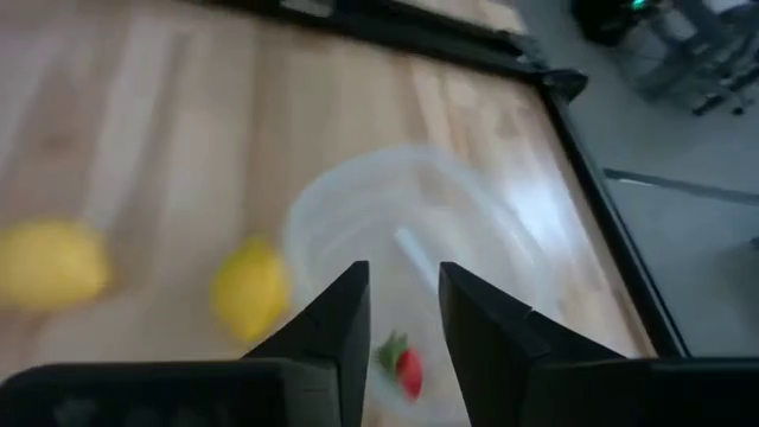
How far forward, along the gripper's axis, is the strawberry at (406,371) from the tips of the jaws?
A) 5 in
B) 3 in
=> B
left/right distance from the fingertips to the lemon at (48,263)
A) 6 in right
B) 6 in left
=> B
In the hand cam, gripper up or down to aim squarely at the strawberry at (406,371)?
A) down
B) up
=> A
